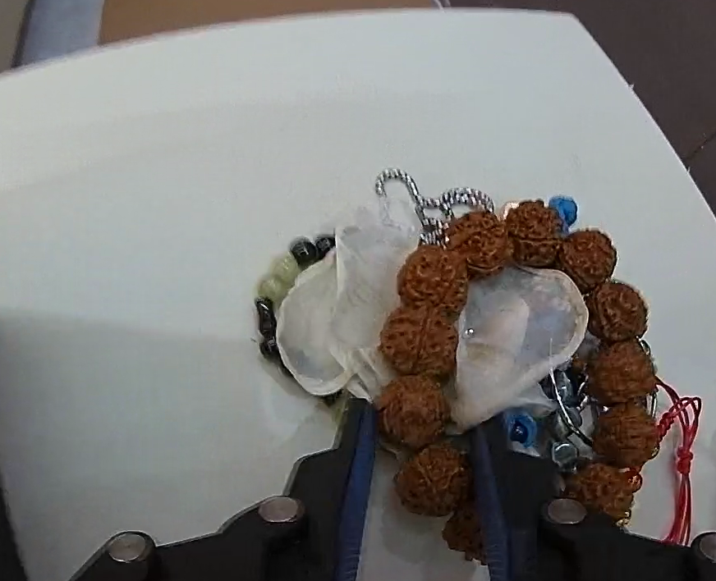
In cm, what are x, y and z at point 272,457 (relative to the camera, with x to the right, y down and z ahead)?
(-2.3, 4.3, 12.5)

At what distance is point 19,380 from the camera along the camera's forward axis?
4.58 inches

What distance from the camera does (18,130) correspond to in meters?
0.144

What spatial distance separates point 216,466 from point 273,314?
0.044m

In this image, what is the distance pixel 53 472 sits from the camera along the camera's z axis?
110mm

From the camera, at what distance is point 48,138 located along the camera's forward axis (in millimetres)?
146

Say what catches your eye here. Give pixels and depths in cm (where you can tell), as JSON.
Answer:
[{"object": "silver chain", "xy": [406, 192]}, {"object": "brown seed-bead bracelet", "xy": [612, 312]}, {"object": "white table", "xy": [126, 171], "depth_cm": 14.8}, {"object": "red cord bracelet", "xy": [688, 423]}]

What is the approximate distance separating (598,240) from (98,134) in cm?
16.0

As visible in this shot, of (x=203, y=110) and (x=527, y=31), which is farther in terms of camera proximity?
(x=527, y=31)

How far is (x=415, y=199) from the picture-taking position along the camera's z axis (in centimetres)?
16.5

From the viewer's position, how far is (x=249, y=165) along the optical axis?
157 mm

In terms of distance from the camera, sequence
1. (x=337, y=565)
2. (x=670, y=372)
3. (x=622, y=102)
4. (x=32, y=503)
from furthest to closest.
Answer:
(x=622, y=102) → (x=670, y=372) → (x=32, y=503) → (x=337, y=565)

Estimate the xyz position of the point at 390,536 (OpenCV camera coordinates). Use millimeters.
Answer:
(7, 65, 122)

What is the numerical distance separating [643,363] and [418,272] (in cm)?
6.2

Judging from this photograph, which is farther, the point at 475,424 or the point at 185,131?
the point at 185,131

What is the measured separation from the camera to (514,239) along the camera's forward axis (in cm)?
12.6

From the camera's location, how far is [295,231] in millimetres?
151

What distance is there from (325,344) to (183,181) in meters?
0.070
